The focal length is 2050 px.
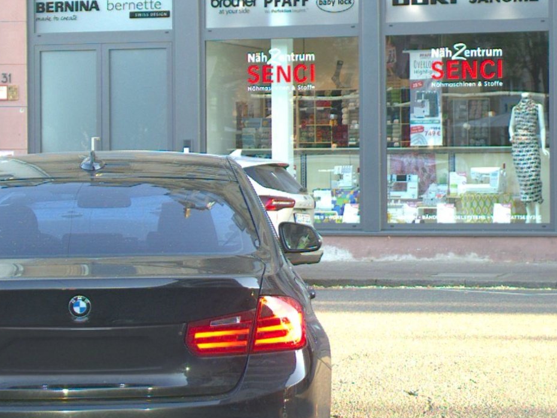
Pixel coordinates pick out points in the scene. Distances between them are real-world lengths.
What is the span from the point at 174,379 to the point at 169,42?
777 inches

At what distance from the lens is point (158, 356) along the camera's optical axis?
6.80 m

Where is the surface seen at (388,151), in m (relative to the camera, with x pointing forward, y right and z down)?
(25.28, 1.36, -0.71)

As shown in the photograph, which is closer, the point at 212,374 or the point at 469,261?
the point at 212,374

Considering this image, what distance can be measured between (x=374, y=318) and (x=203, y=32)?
1007 cm

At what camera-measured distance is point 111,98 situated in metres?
26.6

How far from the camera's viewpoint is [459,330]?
15.2m

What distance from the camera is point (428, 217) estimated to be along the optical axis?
2524 cm

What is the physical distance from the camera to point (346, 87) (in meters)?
29.0

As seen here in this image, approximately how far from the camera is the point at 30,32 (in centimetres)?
2682

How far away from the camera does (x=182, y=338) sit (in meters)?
6.82

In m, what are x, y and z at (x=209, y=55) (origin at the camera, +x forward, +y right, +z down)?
(26.00, -0.87, -1.93)

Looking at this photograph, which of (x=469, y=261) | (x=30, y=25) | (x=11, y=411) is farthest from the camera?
(x=30, y=25)

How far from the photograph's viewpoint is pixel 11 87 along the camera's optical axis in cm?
2690

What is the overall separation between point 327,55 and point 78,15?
11.8ft

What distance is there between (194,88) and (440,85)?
10.3 ft

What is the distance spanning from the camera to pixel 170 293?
22.4 ft

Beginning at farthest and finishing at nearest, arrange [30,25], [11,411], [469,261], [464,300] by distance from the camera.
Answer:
[30,25], [469,261], [464,300], [11,411]

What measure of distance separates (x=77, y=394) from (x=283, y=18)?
758 inches

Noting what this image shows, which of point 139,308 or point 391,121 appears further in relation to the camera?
point 391,121

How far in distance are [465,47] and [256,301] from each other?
73.1 ft

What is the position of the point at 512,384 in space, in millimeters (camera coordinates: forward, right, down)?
(11900, 1357, 1010)

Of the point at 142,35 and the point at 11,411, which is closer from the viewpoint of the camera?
the point at 11,411
